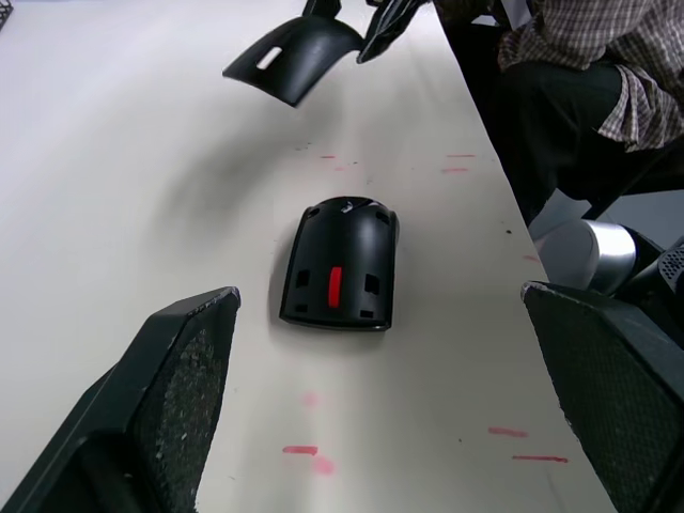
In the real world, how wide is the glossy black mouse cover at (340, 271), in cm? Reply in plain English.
Somewhere near 5.7 centimeters.
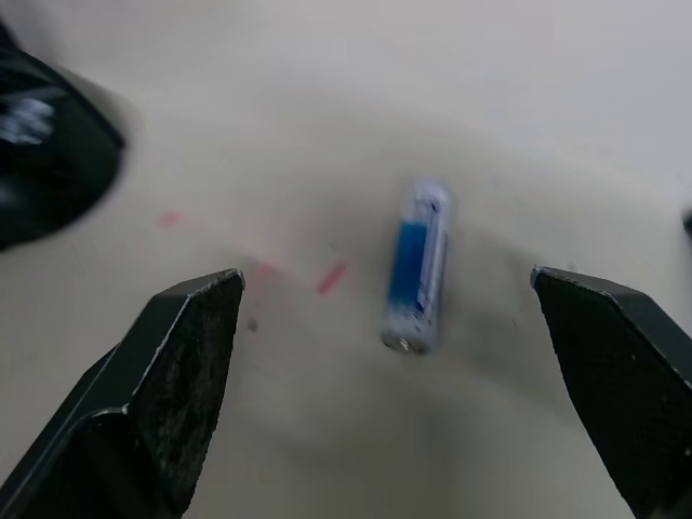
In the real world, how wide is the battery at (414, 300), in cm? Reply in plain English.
Somewhere near 1.4 centimeters.
